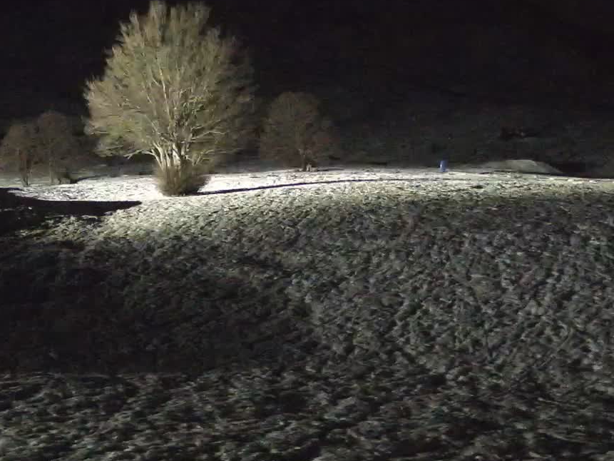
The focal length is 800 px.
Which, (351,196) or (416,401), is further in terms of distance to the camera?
(351,196)

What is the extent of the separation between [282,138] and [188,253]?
42.0m

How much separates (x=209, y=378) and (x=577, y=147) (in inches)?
2688

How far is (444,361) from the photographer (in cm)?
1237

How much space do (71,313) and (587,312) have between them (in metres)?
9.54

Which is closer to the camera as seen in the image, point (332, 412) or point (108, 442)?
point (108, 442)

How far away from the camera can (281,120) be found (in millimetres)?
61742

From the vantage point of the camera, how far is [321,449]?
25.5 feet

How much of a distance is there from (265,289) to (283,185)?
19.9 metres

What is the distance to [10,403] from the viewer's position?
9971 millimetres

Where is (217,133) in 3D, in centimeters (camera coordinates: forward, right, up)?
(4388, -479, 526)

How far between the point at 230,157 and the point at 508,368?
2632 inches

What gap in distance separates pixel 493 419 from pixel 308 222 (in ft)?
46.8

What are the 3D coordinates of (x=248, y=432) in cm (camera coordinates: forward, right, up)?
(853, -59, -210)

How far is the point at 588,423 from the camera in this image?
8.77 metres

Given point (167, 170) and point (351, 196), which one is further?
point (167, 170)

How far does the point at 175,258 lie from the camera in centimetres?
1974

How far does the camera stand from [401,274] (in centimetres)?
1709

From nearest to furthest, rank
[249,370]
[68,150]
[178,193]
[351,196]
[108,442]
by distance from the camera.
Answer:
1. [108,442]
2. [249,370]
3. [351,196]
4. [178,193]
5. [68,150]

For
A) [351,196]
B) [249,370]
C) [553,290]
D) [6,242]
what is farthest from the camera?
[351,196]

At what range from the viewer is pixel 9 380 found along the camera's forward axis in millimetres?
11330

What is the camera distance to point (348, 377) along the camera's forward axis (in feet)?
38.3

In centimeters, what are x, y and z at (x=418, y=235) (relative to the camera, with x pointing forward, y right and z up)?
(2008, 285, -11)
